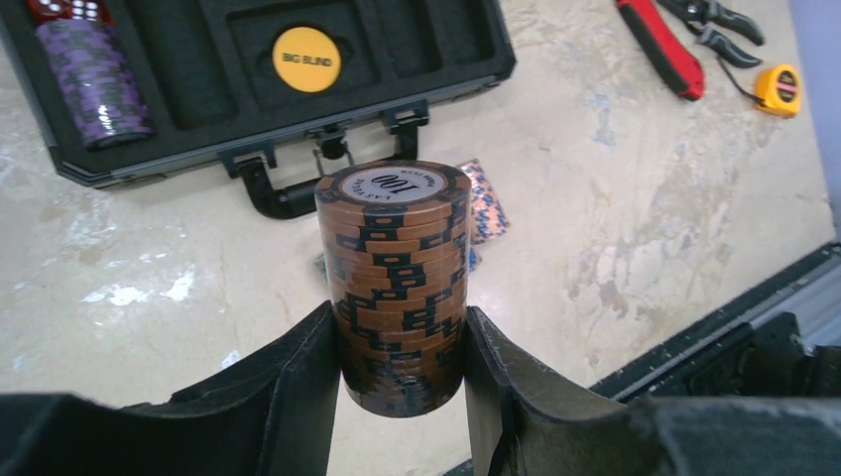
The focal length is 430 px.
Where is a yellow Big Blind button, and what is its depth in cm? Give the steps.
Location: (304, 55)
Endpoints: (273, 59), (340, 59)
Size in pixels = 340 - 273 = 67 px
Real size ≈ 4.9 cm
Distance = focal length * real size / size in pixels = 430 * 4.9 / 67 = 31.4 cm
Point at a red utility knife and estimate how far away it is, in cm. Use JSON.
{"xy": [678, 68], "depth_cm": 46.4}
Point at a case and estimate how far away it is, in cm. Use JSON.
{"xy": [424, 49], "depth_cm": 34.6}
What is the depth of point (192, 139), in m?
0.28
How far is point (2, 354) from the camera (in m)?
0.29
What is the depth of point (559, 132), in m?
0.44
